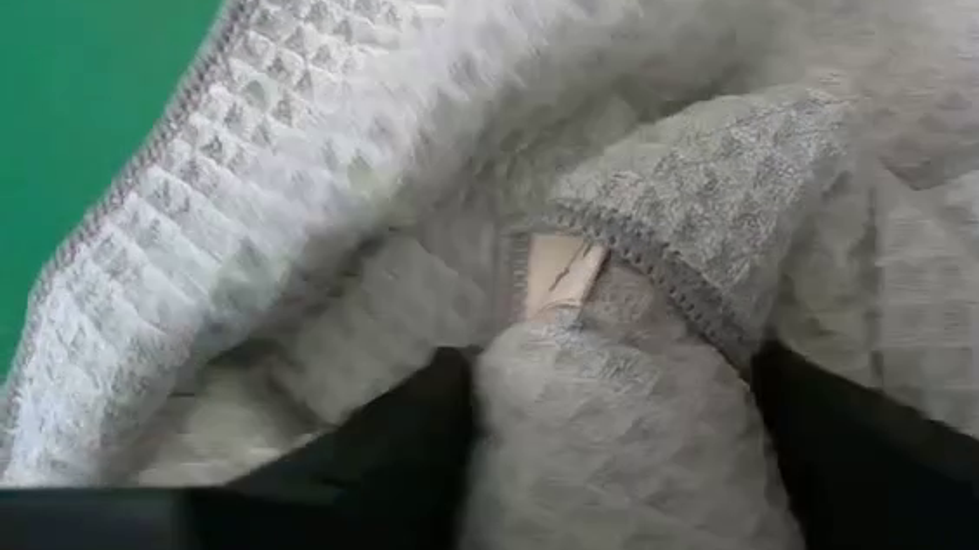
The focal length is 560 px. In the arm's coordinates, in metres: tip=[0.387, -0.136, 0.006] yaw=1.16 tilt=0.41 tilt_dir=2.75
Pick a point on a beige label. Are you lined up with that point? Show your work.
Beige label: at (559, 275)
Spot straight below the gripper: (612, 378)
Offset right in the image ≈ -0.010 m
Offset up in the image ≈ 0.018 m
Image right, in the arm's axes = (cos(yaw), sin(yaw)) = (cos(1.16), sin(1.16)) = (0.399, 0.917)
Image up, in the arm's axes = (-sin(yaw), cos(yaw)) = (-0.917, 0.399)
Move = offset right × image right + offset up × image up = -0.010 × (0.399, 0.917) + 0.018 × (-0.917, 0.399) = (-0.020, -0.002) m
Target = tip + move = (0.387, -0.136) + (-0.020, -0.002) = (0.367, -0.138) m
Distance to move = √((-0.020)² + (-0.002)²) = 0.02010 m
Lined up (within 0.02 m)? 0.02010 ≥ 0.02, so no
